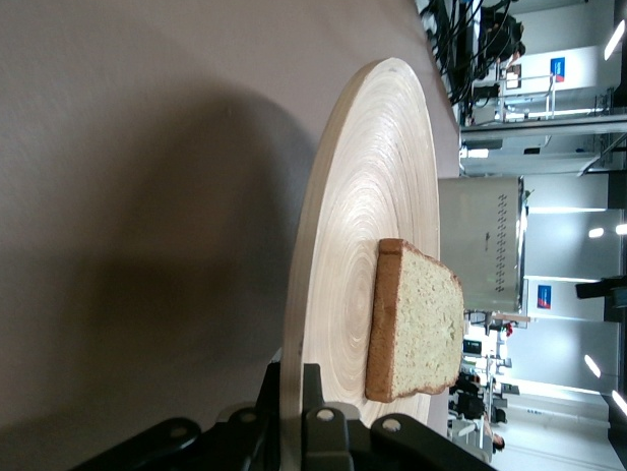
Along the viewing direction, how far away is the brown tabletop near <145, 172> in m? Return JSON.
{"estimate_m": 0.184}

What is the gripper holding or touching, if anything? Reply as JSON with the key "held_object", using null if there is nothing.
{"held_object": "round wooden plate"}

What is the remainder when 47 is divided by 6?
5

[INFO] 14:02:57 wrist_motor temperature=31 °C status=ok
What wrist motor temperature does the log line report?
The log line reports a wrist motor temperature of 31 °C.

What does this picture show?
A black gripper is at the edge of a round wooden plate with a slice of bread on it, above a tabletop in a busy indoor workspace.

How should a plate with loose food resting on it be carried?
Keep it level and move slowly

Tell me how far it is between the brown tabletop near <145, 172> and the boxy beige toaster near <482, 238>. Use m. Return JSON.
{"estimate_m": 0.630}

